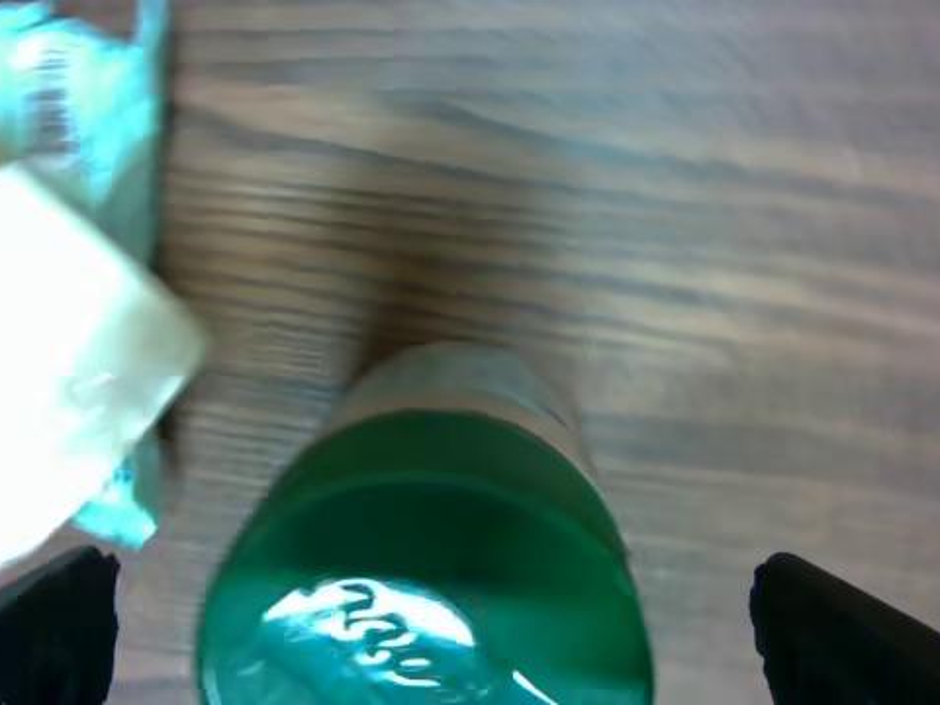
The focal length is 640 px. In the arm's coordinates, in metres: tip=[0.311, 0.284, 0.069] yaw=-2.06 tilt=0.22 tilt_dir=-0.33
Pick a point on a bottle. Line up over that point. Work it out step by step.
Bottle: pixel (425, 568)
Going straight down, the gripper lands at: (449, 582)
Gap right in the picture ≈ -0.002 m
Gap up in the picture ≈ 0.012 m
Picture right, in the arm's axes = (cos(yaw), sin(yaw)) = (cos(-2.06), sin(-2.06)) = (-0.470, -0.883)
Picture up, in the arm's axes = (-sin(yaw), cos(yaw)) = (0.883, -0.470)
Move = gap right × picture right + gap up × picture up = -0.002 × (-0.470, -0.883) + 0.012 × (0.883, -0.470) = (0.012, -0.004) m
New position = tip + move = (0.311, 0.284) + (0.012, -0.004) = (0.323, 0.280) m
Length of the move = √(0.012² + (-0.004)²) = 0.013 m
Lined up to begin with (within 0.02 m)? 0.013 < 0.02, so yes
